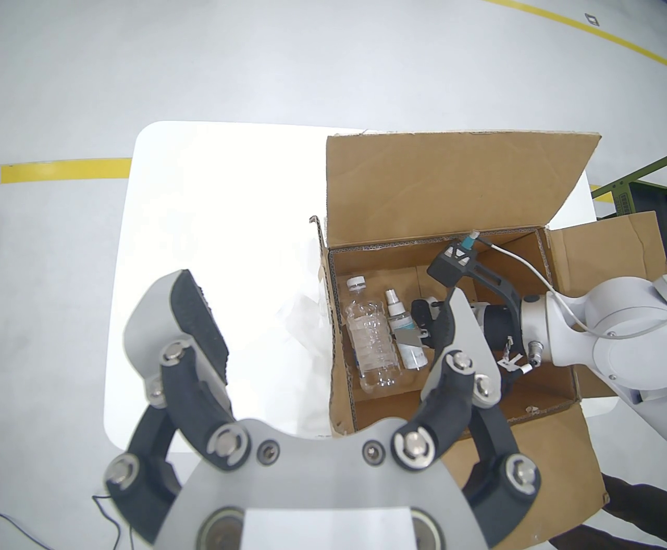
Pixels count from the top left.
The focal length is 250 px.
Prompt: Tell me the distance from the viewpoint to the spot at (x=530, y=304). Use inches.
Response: Its depth is about 10.5in.

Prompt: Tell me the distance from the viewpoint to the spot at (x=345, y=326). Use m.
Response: Depth: 0.400m.

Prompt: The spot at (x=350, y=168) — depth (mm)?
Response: 224mm, roughly.

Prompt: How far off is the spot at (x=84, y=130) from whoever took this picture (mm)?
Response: 1076mm from the camera.

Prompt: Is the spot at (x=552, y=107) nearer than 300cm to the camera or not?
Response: yes

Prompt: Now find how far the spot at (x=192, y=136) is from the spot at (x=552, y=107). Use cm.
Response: I'd say 205.5cm.

